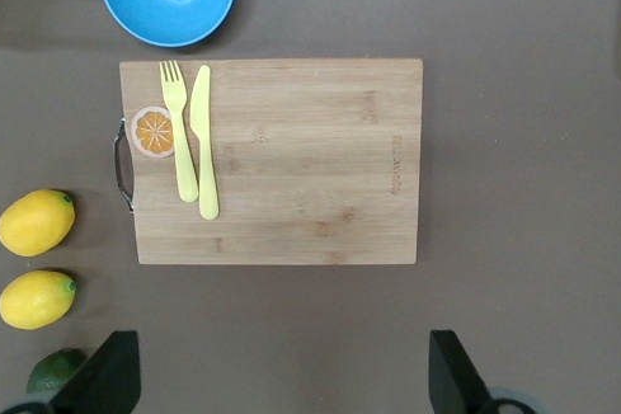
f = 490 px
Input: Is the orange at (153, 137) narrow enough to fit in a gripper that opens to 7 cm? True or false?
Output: true
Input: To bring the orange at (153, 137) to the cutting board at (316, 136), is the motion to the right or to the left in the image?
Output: right
